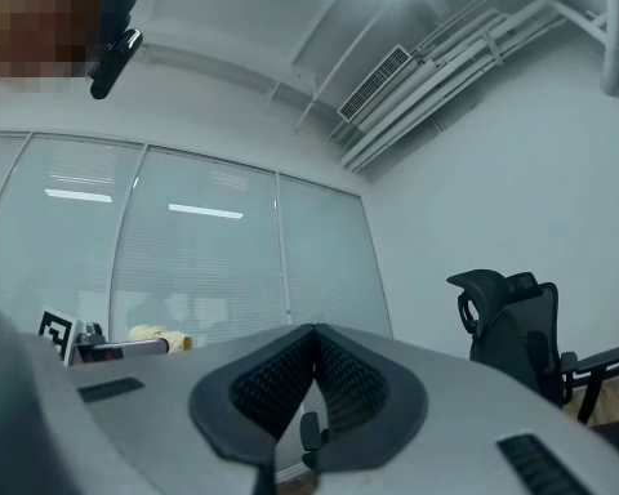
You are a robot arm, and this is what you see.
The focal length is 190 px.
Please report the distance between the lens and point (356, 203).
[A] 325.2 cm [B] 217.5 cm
[B]
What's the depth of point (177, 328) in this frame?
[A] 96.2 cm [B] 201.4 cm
[A]
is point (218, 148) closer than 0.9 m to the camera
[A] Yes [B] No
[B]
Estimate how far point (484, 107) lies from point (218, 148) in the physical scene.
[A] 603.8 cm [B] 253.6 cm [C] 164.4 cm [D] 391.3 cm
[B]
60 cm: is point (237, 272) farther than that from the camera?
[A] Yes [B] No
[A]
